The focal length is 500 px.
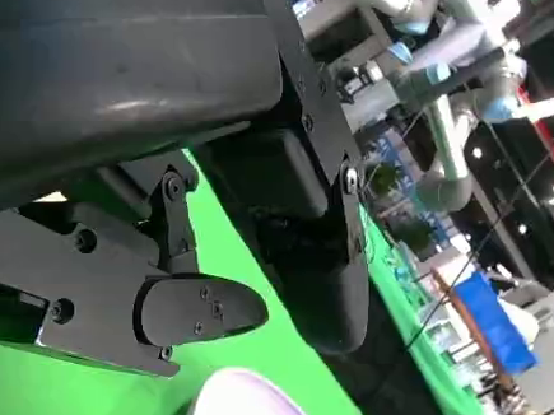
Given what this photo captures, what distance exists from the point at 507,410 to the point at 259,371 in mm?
6037

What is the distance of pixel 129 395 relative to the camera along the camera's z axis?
24.6cm

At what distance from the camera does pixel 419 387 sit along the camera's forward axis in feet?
3.31

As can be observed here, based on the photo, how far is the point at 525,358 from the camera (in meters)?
1.05

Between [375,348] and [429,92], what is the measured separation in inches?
20.68

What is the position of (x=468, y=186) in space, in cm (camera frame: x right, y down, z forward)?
(62.7, -6.9, 163.7)

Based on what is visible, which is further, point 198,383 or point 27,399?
point 198,383

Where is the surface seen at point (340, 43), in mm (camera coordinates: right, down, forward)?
(778, -1993, 6245)

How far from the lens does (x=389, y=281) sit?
1019 mm

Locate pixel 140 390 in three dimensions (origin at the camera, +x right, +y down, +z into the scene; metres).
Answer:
(-0.071, 0.096, 0.257)

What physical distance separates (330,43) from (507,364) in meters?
5.69

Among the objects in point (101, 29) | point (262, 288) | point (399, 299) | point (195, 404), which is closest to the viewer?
point (101, 29)

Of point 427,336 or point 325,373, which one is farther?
point 427,336

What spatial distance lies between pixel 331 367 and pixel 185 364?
77.2cm

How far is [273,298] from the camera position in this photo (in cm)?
57.4

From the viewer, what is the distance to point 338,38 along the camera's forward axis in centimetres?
624.1

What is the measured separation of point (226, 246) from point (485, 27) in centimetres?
159.0

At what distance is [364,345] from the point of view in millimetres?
1015

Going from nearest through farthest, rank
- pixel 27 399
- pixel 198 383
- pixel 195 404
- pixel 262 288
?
pixel 27 399
pixel 195 404
pixel 198 383
pixel 262 288

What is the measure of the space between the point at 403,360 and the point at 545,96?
210.51 inches

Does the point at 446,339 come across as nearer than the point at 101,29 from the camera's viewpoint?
No

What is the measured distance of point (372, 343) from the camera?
1012 mm

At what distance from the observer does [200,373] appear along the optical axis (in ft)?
1.05
